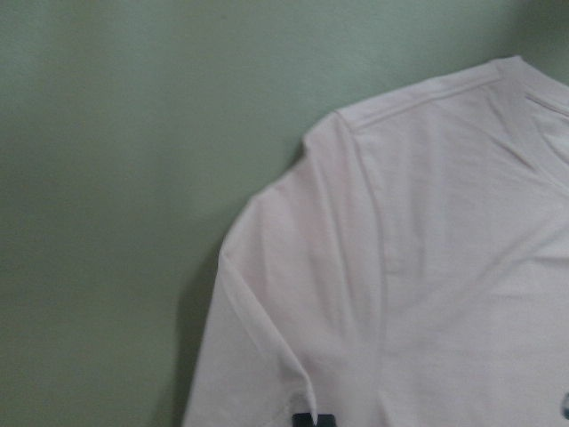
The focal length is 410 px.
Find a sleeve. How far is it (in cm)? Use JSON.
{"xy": [283, 325], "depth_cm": 21.9}
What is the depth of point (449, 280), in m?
0.251
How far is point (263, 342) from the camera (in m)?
0.199
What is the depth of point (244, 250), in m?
0.221
